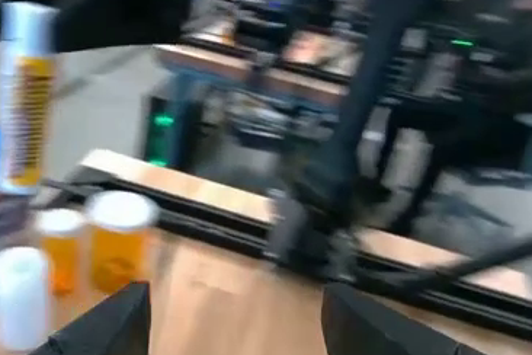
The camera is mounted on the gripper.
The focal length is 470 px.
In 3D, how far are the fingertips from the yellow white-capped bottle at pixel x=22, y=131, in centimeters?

11.7cm

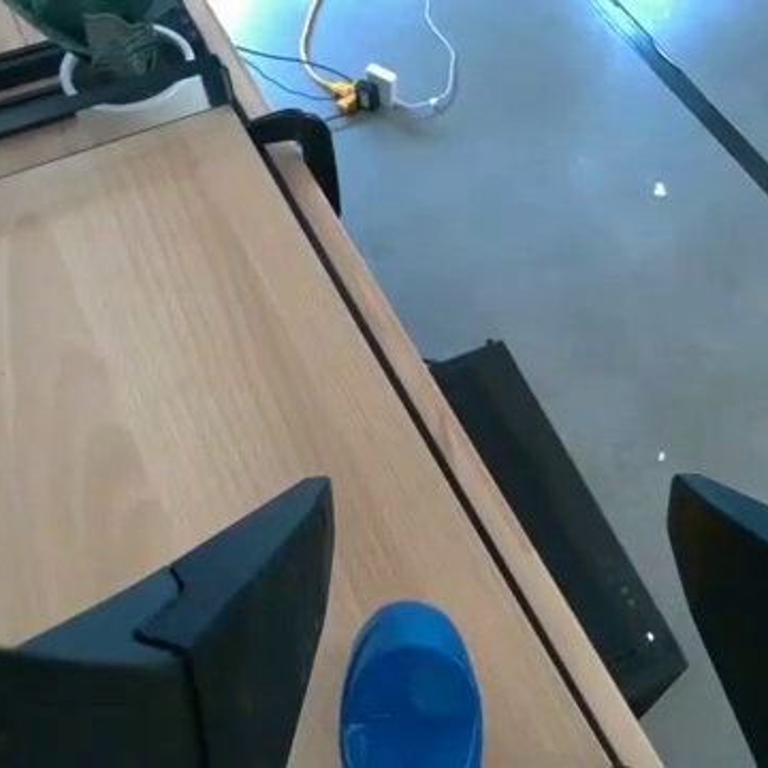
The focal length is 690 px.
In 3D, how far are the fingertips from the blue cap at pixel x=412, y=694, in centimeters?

10.7cm

